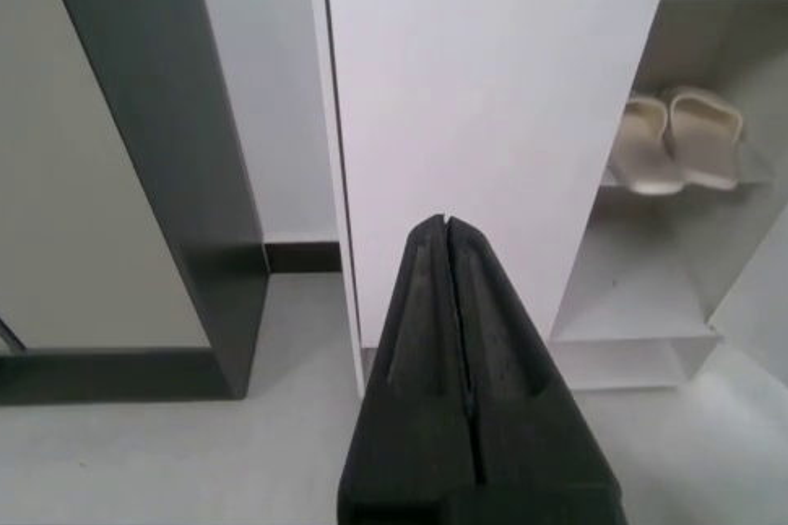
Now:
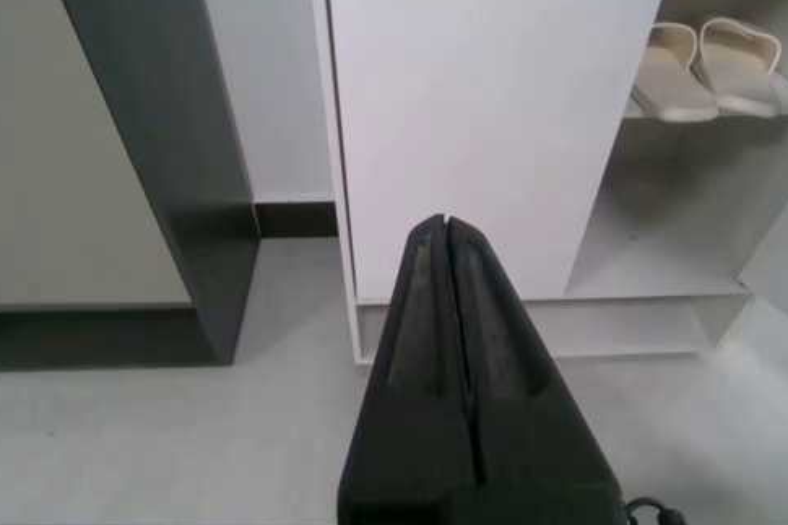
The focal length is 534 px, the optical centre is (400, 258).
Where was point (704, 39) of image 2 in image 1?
[674, 111]
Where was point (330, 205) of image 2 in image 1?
[335, 241]
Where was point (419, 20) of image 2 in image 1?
[418, 121]
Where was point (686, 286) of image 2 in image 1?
[661, 329]
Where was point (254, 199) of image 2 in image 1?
[264, 238]
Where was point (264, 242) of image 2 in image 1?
[273, 278]
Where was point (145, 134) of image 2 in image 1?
[174, 205]
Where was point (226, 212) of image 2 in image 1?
[238, 250]
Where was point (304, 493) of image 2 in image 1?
[313, 519]
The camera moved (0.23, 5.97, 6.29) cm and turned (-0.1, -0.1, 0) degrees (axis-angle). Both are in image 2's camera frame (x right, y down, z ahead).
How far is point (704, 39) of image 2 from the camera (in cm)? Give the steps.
Match in image 1: (674, 111)
Lens distortion: small
Corrected for the turn = (674, 111) rotated by (0.1, 0.1, 0) degrees = (675, 110)
Shift in y = 110 − 39 = 71 px
Pixels from centre = 110 − 258 = -148 px
Depth = (focal length × move down − pixels from centre × move ahead) / shift = (534 × 5.97 − (-148) × 6.29) / 71 = (3187.98 − (-930.92)) / 71 = 4118.9 / 71 = 58.0 cm
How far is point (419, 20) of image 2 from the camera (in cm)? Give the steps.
Match in image 1: (418, 121)
Lens distortion: small
Corrected for the turn = (418, 121) rotated by (0.1, 0.1, 0) degrees = (419, 120)
Shift in y = 120 − 20 = 100 px
Pixels from centre = 120 − 258 = -138 px
Depth = (focal length × move down − pixels from centre × move ahead) / shift = (534 × 5.97 − (-138) × 6.29) / 100 = (3187.98 − (-868.02)) / 100 = 4056 / 100 = 40.6 cm
